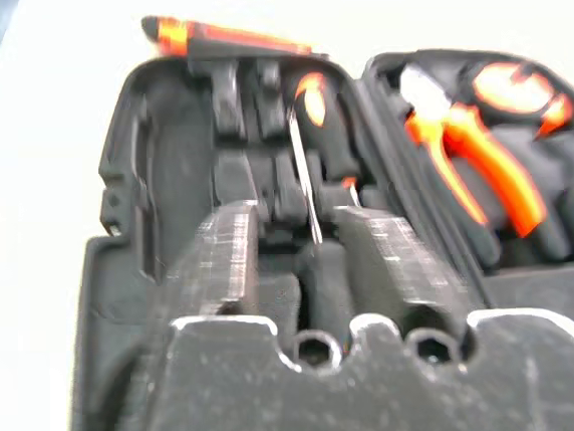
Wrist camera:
**Question:** Which is at less depth: the spot at pixel column 448, row 186 or the spot at pixel column 36, row 319? Answer in JSON.
**Answer:** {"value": "spot at pixel column 36, row 319"}

**Question:** Which is at less depth: the spot at pixel column 513, row 291 or the spot at pixel column 443, row 320? Answer in JSON.
**Answer:** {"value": "spot at pixel column 443, row 320"}

**Question:** How far away from the viewer does the spot at pixel column 231, row 189 sit in centimeters? Answer in JSON.
**Answer:** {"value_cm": 19.0}

**Question:** What distance separates the spot at pixel column 127, row 211 from the camera in centimeters? Answer in JSON.
**Answer:** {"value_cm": 17.2}

**Question:** how far away is the spot at pixel column 63, row 303 from the camera in this shot
Give it in centimeters. Answer in JSON.
**Answer:** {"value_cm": 17.1}

